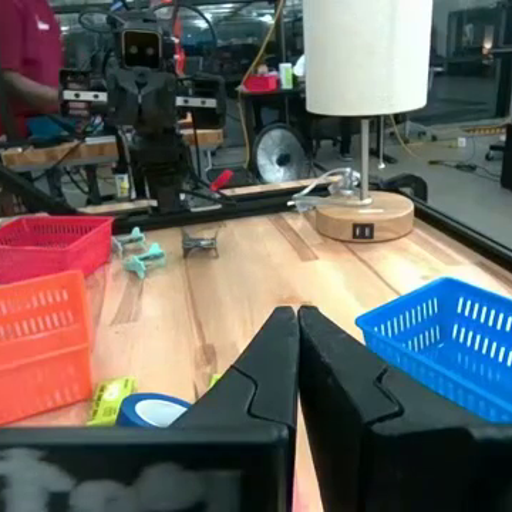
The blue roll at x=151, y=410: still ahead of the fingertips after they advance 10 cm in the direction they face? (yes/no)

yes

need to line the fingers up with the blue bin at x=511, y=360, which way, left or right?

Easy: right.

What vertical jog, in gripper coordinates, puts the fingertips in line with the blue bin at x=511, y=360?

You'd move 15 cm down.

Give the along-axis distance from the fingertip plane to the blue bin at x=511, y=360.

Approximately 21 cm.

